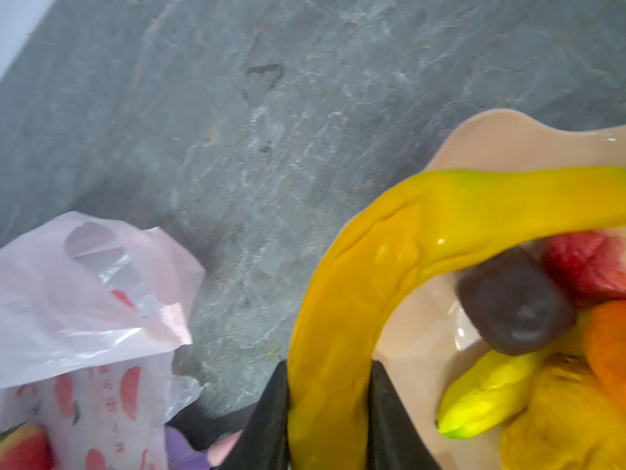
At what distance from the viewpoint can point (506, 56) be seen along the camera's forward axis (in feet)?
0.606

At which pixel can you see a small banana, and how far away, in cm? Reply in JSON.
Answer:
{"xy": [489, 390], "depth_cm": 16.2}

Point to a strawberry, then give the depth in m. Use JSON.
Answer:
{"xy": [21, 451], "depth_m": 0.357}

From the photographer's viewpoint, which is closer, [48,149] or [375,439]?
[375,439]

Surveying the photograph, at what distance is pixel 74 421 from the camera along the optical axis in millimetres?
356

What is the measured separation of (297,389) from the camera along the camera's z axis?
2.91 inches

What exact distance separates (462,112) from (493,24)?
62 mm

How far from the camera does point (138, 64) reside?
0.976 feet

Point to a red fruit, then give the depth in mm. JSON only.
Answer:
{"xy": [598, 261], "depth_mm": 124}

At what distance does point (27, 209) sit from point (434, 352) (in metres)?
0.521

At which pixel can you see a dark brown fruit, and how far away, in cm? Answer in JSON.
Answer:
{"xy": [517, 301], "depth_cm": 13.7}

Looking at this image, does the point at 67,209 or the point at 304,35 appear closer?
the point at 304,35

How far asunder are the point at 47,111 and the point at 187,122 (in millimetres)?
227

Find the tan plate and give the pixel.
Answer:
[517, 134]

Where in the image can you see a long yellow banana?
(436,219)

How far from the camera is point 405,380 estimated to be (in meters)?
0.194

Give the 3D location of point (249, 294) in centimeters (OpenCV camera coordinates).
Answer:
(-6.1, 5.4, 26.3)

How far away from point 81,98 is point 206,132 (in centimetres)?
19.2

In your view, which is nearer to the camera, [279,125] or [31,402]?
[279,125]

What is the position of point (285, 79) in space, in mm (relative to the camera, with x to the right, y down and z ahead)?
(-25, -134, 241)

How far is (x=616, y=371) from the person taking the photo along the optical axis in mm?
109

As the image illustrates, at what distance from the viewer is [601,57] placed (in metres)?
0.167

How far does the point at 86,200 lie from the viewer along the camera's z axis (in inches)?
13.10
